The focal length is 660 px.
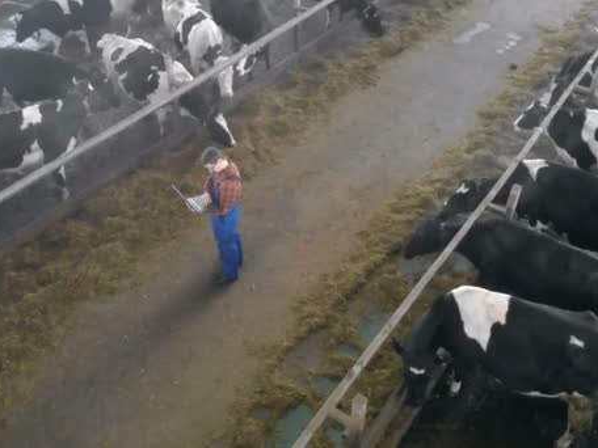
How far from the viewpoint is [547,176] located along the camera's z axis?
284 inches

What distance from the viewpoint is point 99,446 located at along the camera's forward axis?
19.3 ft

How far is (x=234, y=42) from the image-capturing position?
1139 centimetres

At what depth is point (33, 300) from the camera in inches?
278

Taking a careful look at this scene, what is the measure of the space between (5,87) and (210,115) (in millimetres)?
2942

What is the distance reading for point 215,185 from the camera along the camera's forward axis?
6.52 m

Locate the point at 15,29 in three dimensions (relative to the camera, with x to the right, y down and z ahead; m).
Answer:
(-5.11, -3.50, 11.86)

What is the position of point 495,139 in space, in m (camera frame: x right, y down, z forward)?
(2.83, -1.22, 9.65)

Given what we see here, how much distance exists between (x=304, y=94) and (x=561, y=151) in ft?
13.2

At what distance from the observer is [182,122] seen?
973cm

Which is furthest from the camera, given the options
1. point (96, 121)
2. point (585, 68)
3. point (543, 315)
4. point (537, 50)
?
point (537, 50)

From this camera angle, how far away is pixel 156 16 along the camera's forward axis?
12.4 meters

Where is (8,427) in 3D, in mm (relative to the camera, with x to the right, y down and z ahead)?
(-2657, 1865, 6027)

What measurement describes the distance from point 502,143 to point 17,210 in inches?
262

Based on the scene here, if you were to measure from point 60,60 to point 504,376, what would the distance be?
7.15 m

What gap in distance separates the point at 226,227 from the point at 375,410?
7.63 ft

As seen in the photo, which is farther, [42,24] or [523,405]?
[42,24]

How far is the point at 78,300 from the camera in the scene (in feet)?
23.6

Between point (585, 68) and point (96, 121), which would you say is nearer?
point (585, 68)

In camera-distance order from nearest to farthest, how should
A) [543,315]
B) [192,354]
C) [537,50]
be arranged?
[543,315] → [192,354] → [537,50]

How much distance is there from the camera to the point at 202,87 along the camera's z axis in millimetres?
9911

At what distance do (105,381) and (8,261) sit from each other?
83.2 inches

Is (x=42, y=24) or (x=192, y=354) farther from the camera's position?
(x=42, y=24)
